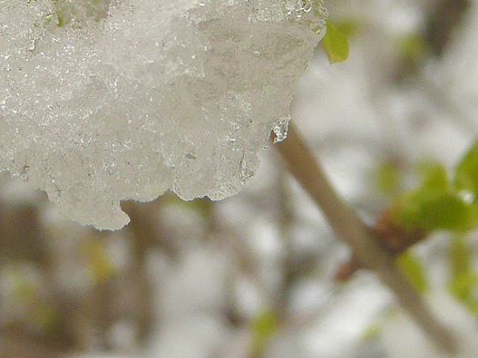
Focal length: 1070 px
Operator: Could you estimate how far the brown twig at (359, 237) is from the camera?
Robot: 0.134 m.
